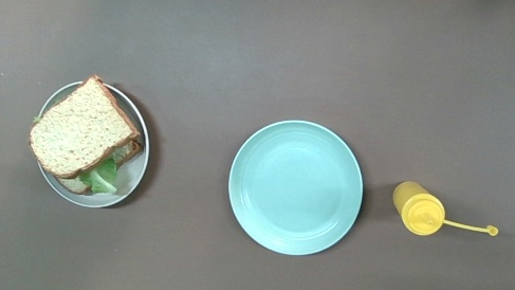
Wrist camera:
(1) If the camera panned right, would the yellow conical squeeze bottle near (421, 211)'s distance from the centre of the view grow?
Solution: No.
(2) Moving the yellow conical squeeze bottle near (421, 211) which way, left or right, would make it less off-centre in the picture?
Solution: Left.
